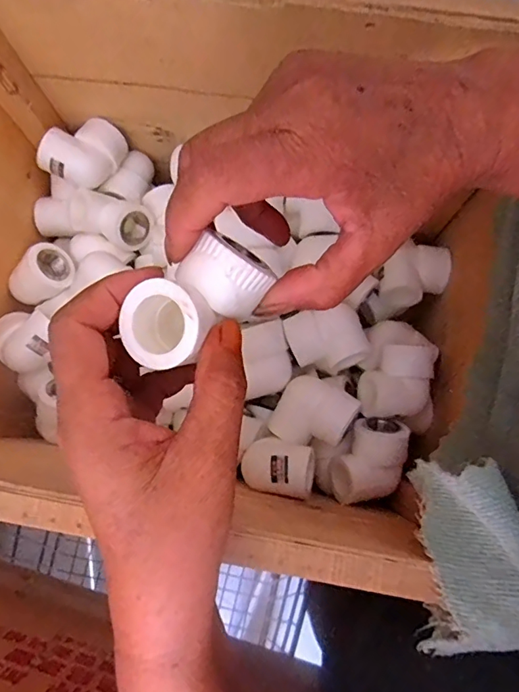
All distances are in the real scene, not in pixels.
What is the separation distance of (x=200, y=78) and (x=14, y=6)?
12.2cm

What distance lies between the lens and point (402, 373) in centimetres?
36.6

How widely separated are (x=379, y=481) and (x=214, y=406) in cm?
21.2

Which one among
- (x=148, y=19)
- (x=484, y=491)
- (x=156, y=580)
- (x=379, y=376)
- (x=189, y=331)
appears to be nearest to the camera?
(x=156, y=580)

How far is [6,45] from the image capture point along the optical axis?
1.097ft

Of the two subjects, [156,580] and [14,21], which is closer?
[156,580]

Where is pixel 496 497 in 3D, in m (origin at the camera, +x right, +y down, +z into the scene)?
(0.101, 0.065, 0.205)

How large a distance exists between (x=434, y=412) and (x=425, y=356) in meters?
0.060

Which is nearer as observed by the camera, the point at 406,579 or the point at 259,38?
the point at 406,579

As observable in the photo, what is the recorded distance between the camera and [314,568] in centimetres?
21.4

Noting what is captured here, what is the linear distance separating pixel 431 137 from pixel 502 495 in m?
0.151

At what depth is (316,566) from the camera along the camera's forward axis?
214mm

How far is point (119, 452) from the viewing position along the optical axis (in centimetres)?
16.2

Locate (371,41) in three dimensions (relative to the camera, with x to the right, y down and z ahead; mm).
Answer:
(66, -178, 283)

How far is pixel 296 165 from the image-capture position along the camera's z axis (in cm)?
16.6

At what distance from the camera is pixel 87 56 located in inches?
13.26

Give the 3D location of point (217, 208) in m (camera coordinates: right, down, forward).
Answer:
(-0.015, -0.050, 0.175)

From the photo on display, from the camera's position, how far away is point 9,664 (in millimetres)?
388

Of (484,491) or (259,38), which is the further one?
(259,38)

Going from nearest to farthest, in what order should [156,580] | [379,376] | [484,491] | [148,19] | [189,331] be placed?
[156,580], [189,331], [484,491], [148,19], [379,376]

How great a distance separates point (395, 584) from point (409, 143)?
186 mm

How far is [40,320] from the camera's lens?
1.229 ft

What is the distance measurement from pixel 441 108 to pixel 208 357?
0.434ft
